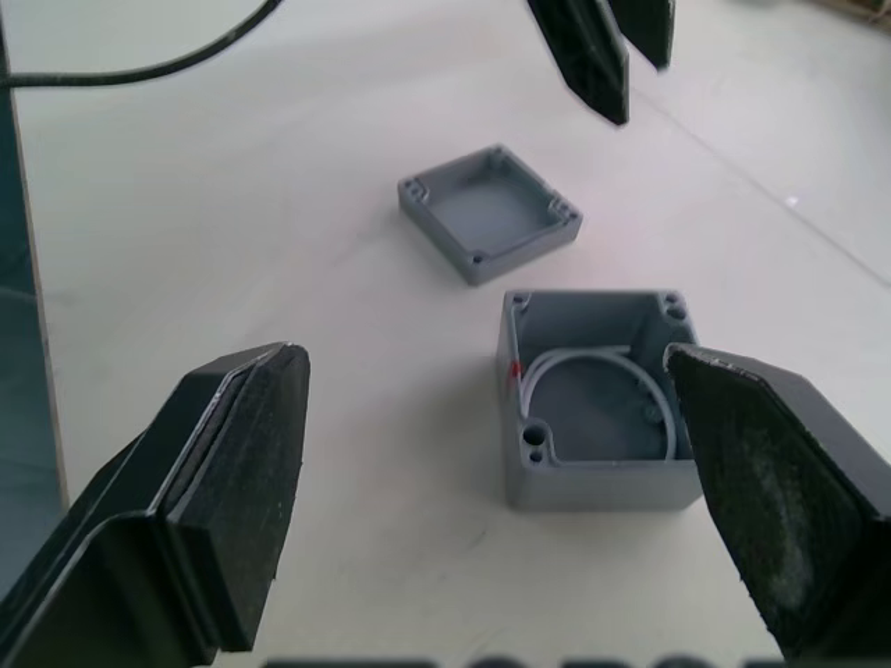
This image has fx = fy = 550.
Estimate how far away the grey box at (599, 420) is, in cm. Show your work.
True span ≈ 8.0 cm
Endpoints: (599, 292), (599, 510)
Span in the image = 510 - 292 = 218 px
Depth = focal length * true span / span in the image = 550 * 8.0 / 218 = 20.2 cm
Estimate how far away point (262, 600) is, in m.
0.072
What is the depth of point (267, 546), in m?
0.074
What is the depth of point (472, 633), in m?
0.183
